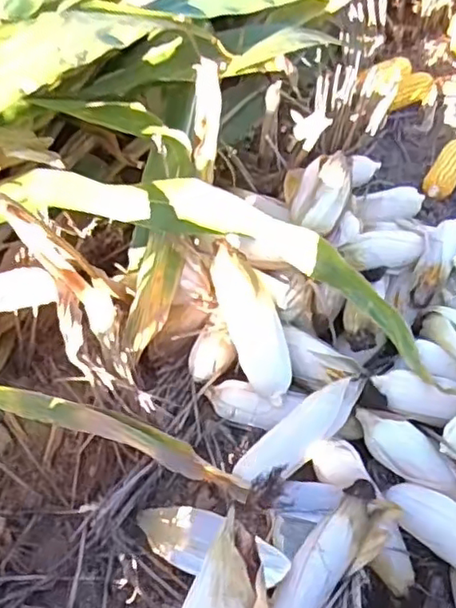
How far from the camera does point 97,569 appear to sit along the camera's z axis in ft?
2.55

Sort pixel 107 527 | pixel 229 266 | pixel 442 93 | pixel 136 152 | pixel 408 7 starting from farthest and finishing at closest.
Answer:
pixel 408 7
pixel 442 93
pixel 136 152
pixel 229 266
pixel 107 527

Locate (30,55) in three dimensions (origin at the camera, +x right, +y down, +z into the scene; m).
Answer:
(-0.230, -0.289, 0.794)

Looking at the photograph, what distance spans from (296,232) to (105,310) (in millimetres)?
295

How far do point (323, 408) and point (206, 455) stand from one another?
175 millimetres

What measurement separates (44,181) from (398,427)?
564 mm

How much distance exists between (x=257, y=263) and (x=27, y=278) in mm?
320

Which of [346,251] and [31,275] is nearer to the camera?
[31,275]

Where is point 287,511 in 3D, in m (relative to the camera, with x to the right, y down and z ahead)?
(0.074, 0.259, 0.779)

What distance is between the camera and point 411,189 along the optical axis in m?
1.13

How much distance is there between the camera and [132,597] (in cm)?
71.8

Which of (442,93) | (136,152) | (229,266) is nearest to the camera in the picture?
(229,266)

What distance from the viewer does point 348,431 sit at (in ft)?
2.80

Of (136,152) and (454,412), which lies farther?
(136,152)

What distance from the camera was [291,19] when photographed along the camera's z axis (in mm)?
1228

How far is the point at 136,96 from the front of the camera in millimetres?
1064

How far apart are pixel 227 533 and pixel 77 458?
0.53 m

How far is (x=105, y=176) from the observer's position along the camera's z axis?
1.10m

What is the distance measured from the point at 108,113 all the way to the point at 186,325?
319 mm

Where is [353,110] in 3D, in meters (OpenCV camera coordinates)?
(0.224, -0.343, 1.162)

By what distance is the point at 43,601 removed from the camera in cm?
75.1

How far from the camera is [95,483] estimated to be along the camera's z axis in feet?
2.80
